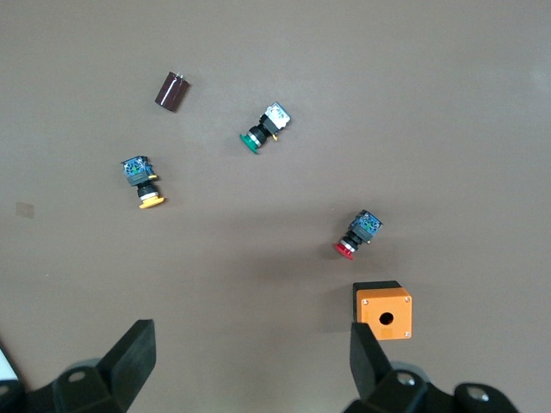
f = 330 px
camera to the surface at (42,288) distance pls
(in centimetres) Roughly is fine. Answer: Roughly 57 centimetres.
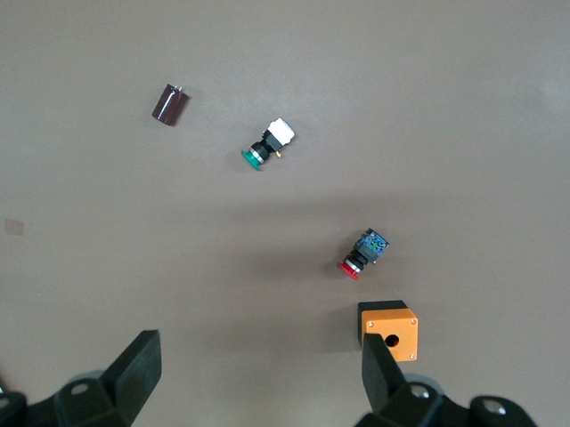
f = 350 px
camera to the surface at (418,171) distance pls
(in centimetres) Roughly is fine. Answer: Roughly 52 centimetres.
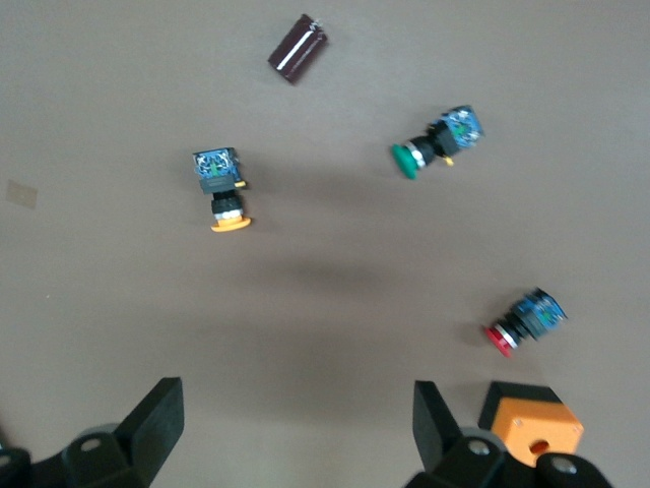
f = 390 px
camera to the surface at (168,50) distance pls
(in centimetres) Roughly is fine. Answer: Roughly 36 centimetres.
